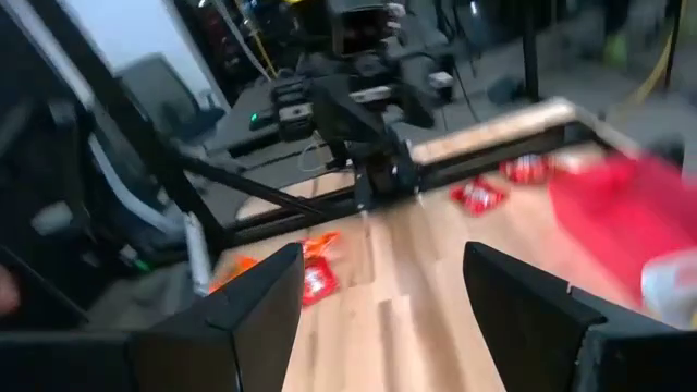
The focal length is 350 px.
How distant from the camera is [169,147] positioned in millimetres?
605

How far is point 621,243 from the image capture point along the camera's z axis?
1.440ft

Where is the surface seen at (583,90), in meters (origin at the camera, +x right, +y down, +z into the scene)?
(1.548, -0.710, 2.373)

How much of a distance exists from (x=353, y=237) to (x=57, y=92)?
2.25m

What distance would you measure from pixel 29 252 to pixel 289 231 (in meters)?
2.00

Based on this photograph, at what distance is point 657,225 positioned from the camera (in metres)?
0.44

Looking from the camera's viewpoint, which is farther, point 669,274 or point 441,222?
point 441,222

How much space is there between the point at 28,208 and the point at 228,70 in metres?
2.20

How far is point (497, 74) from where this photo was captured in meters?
2.98

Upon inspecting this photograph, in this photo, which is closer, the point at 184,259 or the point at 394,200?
the point at 394,200

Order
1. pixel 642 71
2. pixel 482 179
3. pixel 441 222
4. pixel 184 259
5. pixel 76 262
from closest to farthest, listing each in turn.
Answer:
1. pixel 441 222
2. pixel 482 179
3. pixel 184 259
4. pixel 76 262
5. pixel 642 71

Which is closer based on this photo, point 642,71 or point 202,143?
point 642,71

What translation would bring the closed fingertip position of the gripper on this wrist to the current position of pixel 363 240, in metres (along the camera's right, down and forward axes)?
(0.003, 0.059, 0.504)

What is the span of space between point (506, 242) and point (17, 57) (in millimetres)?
2487

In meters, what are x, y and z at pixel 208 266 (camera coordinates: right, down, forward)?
(-0.283, 0.137, 0.677)

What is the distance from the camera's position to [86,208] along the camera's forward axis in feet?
2.26

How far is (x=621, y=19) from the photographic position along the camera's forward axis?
2486mm

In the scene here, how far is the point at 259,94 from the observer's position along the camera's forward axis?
1.42 m

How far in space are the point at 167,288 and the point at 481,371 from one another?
219.7 cm

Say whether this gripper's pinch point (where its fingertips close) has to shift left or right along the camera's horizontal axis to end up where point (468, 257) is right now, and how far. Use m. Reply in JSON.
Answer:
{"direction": "right", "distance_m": 0.022}

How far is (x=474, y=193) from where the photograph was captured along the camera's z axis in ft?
2.00

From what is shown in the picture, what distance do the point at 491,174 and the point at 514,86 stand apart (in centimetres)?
226.4

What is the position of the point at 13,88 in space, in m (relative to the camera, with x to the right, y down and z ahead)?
(-1.721, -0.536, 1.756)

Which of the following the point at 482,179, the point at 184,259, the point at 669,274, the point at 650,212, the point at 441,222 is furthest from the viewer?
the point at 184,259

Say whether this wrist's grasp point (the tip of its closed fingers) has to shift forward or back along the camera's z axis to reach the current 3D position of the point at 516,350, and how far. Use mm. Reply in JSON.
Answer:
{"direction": "back", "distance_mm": 32}

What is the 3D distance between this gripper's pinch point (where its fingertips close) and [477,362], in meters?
0.34

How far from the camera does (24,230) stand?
178.6 cm
